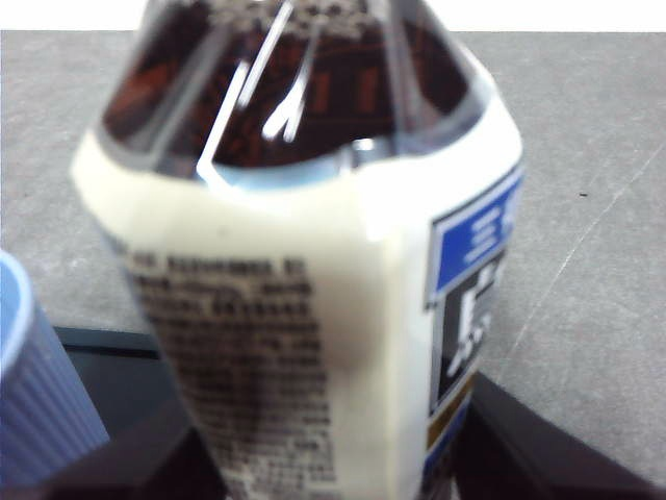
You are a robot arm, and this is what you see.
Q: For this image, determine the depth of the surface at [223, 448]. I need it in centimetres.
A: The surface at [223, 448] sits about 6.9 centimetres away.
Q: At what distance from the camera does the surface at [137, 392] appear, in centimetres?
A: Roughly 21.3 centimetres.
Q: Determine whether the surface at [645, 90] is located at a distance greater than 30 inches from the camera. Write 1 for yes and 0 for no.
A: 0
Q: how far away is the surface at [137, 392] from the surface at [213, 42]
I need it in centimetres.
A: About 19.4 centimetres apart.
